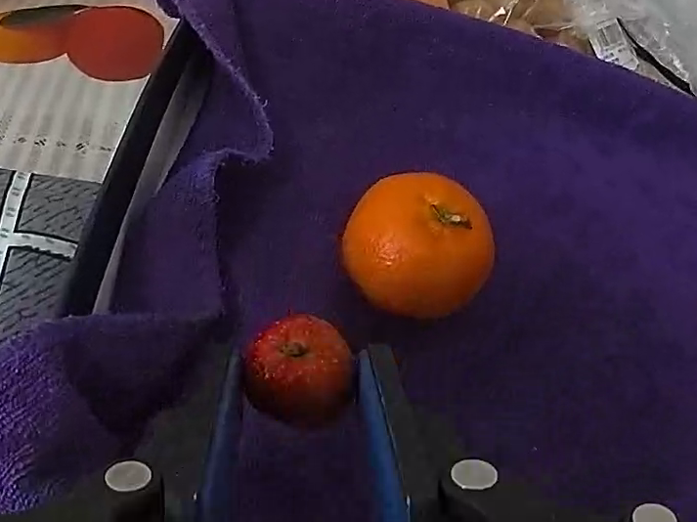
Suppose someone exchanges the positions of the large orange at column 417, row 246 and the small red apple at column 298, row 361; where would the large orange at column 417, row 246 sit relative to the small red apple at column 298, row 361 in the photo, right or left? left
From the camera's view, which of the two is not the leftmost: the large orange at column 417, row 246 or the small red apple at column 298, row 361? the large orange
